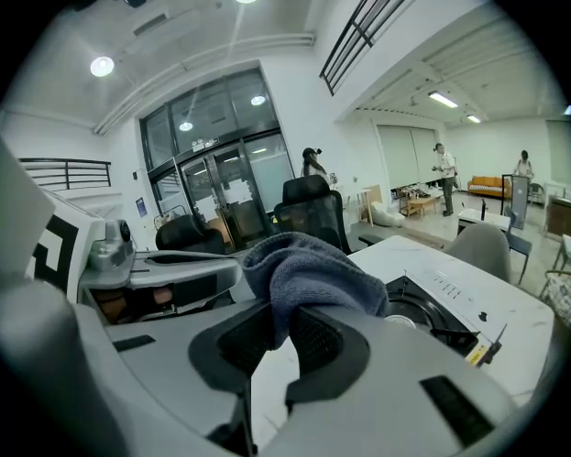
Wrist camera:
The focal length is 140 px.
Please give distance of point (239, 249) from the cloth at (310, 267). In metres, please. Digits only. 3.50
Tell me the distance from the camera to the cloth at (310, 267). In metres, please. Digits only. 0.10
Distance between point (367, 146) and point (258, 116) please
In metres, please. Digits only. 2.63
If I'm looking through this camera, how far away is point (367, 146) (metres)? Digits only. 2.78
